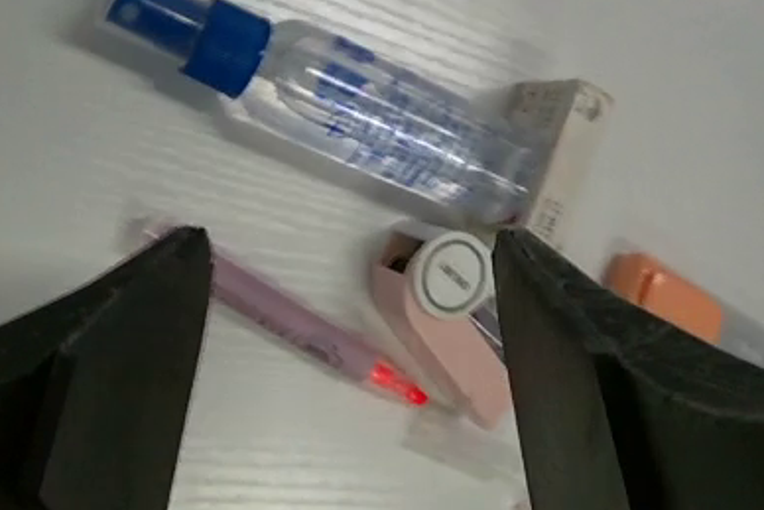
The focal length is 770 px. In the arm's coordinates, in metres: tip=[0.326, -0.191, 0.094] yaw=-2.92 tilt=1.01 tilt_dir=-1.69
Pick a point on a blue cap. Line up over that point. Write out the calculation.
Blue cap: at (213, 34)
Where the gripper would land: (238, 225)
Error right in the picture ≈ -0.014 m
Error up in the picture ≈ 0.048 m
Picture right, in the arm's axes = (cos(yaw), sin(yaw)) = (cos(-2.92), sin(-2.92)) = (-0.976, -0.220)
Picture up, in the arm's axes = (-sin(yaw), cos(yaw)) = (0.220, -0.976)
Move = error right × picture right + error up × picture up = -0.014 × (-0.976, -0.220) + 0.048 × (0.220, -0.976) = (0.024, -0.044) m
Target = tip + move = (0.326, -0.191) + (0.024, -0.044) = (0.350, -0.235) m
Distance to move = √(0.024² + (-0.044)²) = 0.050 m
Lined up already (within 0.02 m)? 0.050 ≥ 0.02, so no
